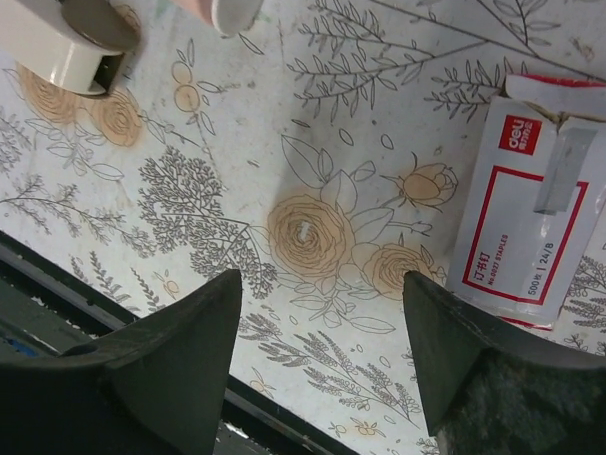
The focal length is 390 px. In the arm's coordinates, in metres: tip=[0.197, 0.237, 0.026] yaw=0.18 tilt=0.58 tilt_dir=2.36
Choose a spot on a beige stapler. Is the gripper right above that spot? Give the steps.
Beige stapler: pixel (63, 32)
Where the gripper would land: (340, 256)
Offset right in the image ≈ -0.092 m
Offset up in the image ≈ 0.087 m
Image right, in the arm's axes = (cos(yaw), sin(yaw)) = (cos(0.18), sin(0.18)) = (0.984, 0.179)
Image up, in the arm's axes = (-sin(yaw), cos(yaw)) = (-0.179, 0.984)
Move = offset right × image right + offset up × image up = -0.092 × (0.984, 0.179) + 0.087 × (-0.179, 0.984) = (-0.106, 0.069) m
Goal = tip + move = (0.197, 0.237) + (-0.106, 0.069) = (0.091, 0.306) m
Length of the move = √((-0.106)² + 0.069²) = 0.126 m
Lined up (within 0.02 m)? 0.126 ≥ 0.02, so no
